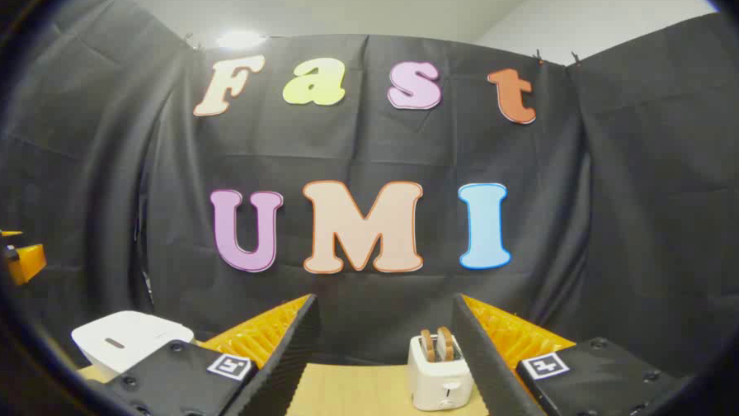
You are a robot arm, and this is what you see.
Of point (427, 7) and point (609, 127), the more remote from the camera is point (427, 7).
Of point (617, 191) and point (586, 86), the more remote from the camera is point (586, 86).
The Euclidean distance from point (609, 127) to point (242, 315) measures 155 cm.
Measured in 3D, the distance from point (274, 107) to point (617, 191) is 128 cm.
